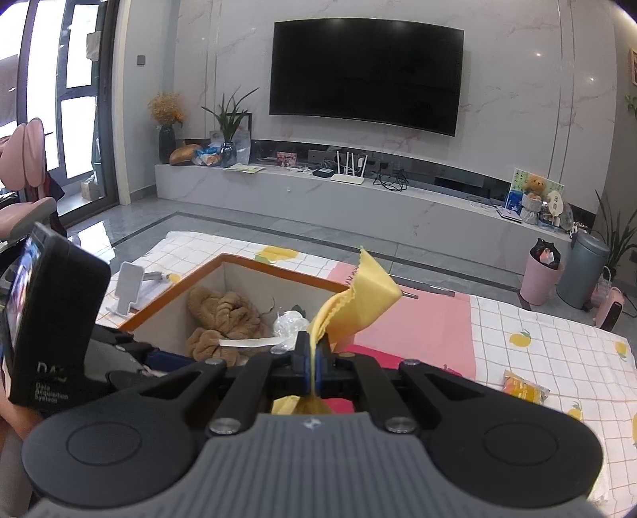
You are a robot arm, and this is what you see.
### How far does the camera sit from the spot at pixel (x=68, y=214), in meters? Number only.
1.7

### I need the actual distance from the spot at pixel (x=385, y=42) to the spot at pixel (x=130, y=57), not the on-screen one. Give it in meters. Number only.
1.9

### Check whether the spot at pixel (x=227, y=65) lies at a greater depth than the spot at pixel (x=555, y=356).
Yes.

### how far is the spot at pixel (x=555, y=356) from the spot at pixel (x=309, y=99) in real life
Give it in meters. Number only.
1.8

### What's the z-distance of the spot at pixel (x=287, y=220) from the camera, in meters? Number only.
1.9

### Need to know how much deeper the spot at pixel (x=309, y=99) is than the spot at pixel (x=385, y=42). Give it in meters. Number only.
0.3

